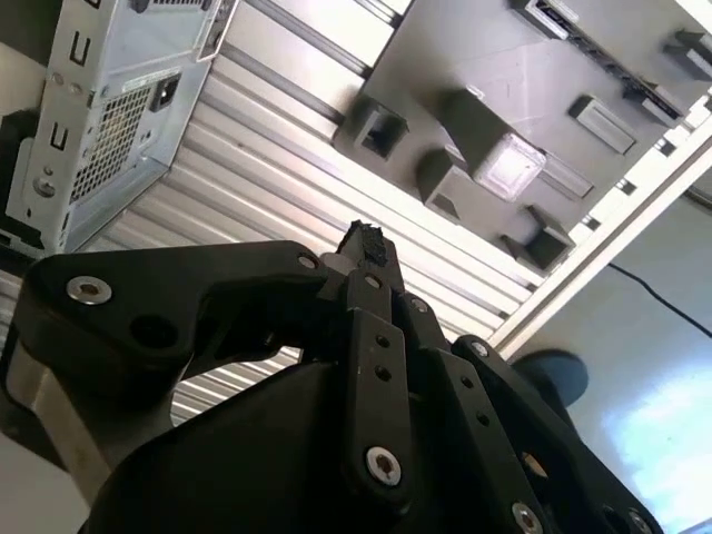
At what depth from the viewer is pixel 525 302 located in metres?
0.434

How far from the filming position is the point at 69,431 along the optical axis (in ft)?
0.212

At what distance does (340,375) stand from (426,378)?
0.072ft

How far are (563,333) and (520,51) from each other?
1.357m

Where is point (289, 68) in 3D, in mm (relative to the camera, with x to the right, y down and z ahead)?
(-48, -145, 321)

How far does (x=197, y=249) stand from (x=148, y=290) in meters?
0.018

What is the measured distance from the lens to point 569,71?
314 mm

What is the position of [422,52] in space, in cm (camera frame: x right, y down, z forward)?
(4.8, -15.2, 31.1)

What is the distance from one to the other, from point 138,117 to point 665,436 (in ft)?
7.137

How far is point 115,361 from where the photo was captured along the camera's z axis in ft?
0.206

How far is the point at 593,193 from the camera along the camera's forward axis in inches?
14.23

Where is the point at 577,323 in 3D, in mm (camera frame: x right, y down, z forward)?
(740, 189, 1450)

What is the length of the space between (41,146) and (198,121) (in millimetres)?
173

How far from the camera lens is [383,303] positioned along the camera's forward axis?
108mm

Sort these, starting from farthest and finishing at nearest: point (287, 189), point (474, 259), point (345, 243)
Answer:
point (474, 259) > point (287, 189) > point (345, 243)

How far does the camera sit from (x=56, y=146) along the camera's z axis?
0.181 m

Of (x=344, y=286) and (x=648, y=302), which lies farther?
(x=648, y=302)

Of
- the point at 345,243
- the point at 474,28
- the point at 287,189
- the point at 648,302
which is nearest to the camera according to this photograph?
the point at 345,243

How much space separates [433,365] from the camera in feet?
0.311

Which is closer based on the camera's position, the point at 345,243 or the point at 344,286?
the point at 344,286

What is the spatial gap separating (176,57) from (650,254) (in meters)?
1.465

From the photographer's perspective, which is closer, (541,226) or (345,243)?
(345,243)

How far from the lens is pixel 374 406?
0.237ft
